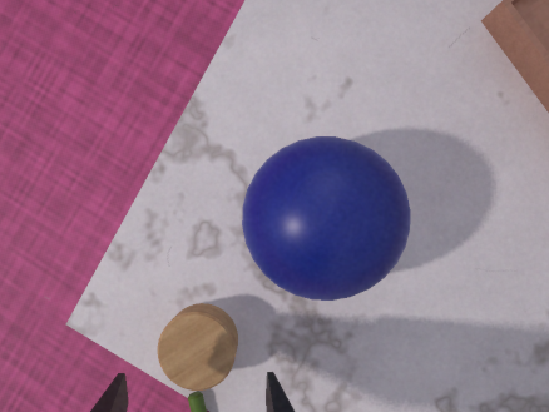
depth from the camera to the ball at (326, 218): 14.5cm
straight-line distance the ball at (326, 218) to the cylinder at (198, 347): 8.7cm
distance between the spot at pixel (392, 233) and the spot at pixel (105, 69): 16.2cm
